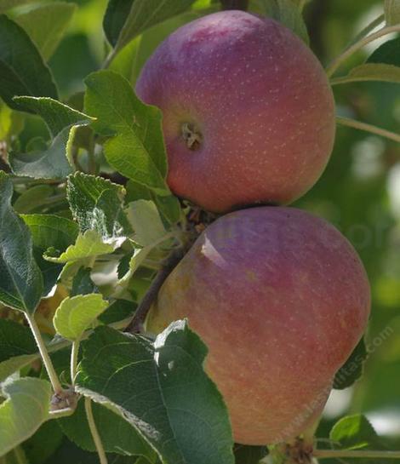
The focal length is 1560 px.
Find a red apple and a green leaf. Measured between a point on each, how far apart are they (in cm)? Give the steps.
Red apple: at (269, 315), depth ~ 50.2 cm
Green leaf: at (128, 129), depth ~ 52.2 cm
Difference in the image plane ~ 7.7 cm
Depth difference = 52.2 - 50.2 = 2.0 cm
Straight-line distance = sqrt(difference in the image plane**2 + depth difference**2) = sqrt(7.7**2 + 2.0**2) = 8.0 cm
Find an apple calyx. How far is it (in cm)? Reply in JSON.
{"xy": [191, 136], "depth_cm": 53.3}
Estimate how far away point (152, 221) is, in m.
0.516
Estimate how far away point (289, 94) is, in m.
0.525
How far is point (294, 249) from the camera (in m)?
0.515
